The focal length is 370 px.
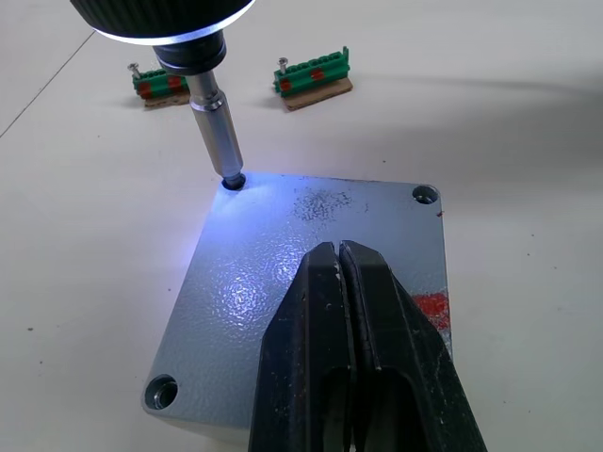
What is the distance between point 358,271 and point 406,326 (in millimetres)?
20

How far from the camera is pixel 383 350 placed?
61 mm

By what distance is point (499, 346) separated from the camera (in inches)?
5.73

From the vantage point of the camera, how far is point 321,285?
0.078m

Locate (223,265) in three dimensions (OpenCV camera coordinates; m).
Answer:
(-0.023, 0.012, 0.109)

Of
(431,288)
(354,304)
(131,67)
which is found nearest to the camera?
(354,304)

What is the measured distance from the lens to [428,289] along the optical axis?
0.322 feet

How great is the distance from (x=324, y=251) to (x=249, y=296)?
0.024 meters

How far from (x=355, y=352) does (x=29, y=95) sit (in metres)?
0.305

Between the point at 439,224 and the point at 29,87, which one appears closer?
the point at 439,224

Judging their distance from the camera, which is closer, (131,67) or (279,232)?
(279,232)

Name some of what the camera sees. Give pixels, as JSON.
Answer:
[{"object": "lid", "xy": [284, 293]}]

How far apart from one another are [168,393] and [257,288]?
0.112 ft

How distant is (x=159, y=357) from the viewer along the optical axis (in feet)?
0.310

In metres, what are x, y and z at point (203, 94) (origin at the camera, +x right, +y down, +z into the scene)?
(-0.027, -0.036, 0.101)

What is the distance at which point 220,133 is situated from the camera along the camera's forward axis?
0.115 m

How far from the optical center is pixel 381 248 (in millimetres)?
107

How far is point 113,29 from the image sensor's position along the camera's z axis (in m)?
0.072
